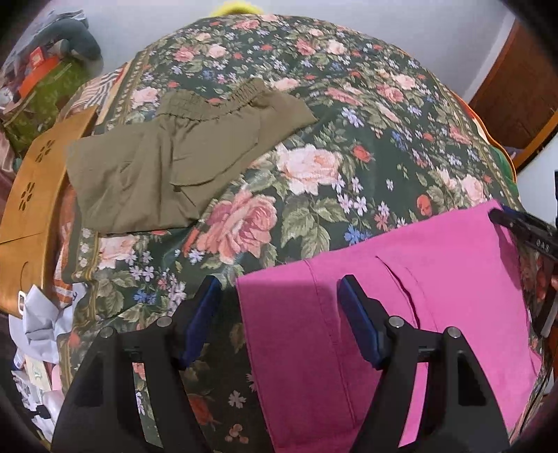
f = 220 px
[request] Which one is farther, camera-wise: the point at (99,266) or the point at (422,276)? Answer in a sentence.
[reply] I think the point at (99,266).
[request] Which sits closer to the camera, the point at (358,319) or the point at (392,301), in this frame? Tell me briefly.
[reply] Looks like the point at (358,319).
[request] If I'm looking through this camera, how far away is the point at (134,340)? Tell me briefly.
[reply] 6.0 cm or so.
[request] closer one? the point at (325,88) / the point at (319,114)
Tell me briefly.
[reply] Going with the point at (319,114).
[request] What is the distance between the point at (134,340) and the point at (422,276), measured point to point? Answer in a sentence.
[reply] The distance is about 16.6 cm.
